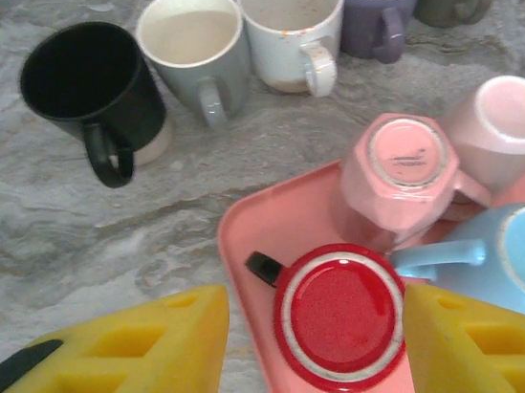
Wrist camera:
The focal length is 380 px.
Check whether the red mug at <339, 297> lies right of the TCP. Yes
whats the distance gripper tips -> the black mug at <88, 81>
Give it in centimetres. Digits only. 30.6
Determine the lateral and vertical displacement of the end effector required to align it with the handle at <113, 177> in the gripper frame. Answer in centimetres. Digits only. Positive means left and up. +14.5, -5.2
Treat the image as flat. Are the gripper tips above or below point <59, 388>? Above
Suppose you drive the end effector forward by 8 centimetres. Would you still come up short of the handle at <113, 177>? Yes
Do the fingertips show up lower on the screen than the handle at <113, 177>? Yes
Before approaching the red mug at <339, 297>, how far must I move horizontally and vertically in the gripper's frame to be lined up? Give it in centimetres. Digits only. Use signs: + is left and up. -1.4, -9.3
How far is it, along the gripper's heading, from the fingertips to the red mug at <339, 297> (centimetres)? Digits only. 9.5
